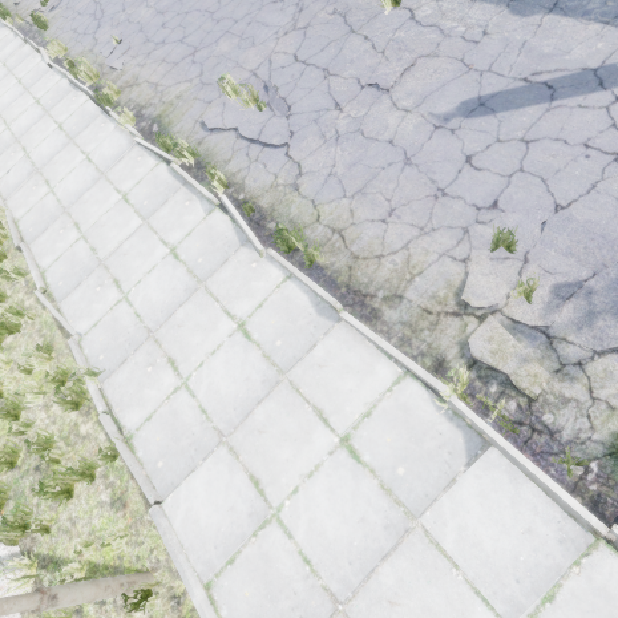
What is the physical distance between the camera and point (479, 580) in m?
3.64

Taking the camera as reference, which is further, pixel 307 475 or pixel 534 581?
pixel 307 475

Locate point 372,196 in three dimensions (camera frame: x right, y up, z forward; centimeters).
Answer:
(86, 153, 567)

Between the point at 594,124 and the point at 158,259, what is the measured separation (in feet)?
20.2

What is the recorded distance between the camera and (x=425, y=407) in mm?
4346

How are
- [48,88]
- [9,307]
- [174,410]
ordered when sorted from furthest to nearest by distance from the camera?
1. [48,88]
2. [9,307]
3. [174,410]

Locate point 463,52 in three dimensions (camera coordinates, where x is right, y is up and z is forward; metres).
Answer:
(2.30, 3.84, 6.18)

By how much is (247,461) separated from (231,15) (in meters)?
9.37

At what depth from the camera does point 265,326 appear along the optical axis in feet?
17.8

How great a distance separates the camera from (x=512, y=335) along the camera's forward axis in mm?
4335

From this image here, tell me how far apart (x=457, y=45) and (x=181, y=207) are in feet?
16.4

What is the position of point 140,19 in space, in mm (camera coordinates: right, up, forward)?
(-4450, 7649, 10753)

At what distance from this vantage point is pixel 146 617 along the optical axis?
4.47 meters

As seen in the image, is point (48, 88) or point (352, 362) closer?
point (352, 362)

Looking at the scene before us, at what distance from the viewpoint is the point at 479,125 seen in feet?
18.2

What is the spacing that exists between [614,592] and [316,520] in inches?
94.8

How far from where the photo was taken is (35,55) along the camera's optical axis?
1232 centimetres

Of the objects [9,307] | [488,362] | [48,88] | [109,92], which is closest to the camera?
[488,362]

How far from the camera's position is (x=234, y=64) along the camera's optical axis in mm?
8236

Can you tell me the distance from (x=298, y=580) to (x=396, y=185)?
4618 mm

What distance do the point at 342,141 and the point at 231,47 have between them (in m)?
4.25

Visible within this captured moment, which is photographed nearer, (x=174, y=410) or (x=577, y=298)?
(x=577, y=298)

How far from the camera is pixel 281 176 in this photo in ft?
21.2
